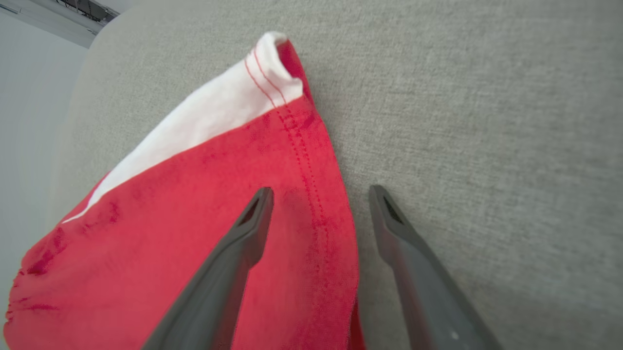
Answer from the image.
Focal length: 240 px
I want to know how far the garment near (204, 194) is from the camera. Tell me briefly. The camera is separated from the garment near (204, 194) by 13.9cm.
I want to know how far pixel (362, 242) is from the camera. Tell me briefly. The camera is separated from pixel (362, 242) by 10.2cm.
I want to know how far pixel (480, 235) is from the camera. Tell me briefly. The camera is separated from pixel (480, 235) by 8.2cm.
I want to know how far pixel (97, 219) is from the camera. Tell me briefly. The camera is separated from pixel (97, 219) by 17.4cm.
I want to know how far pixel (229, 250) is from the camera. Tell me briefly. The camera is separated from pixel (229, 250) by 7.2cm.
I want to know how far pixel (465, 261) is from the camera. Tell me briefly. The camera is separated from pixel (465, 261) by 8.3cm.
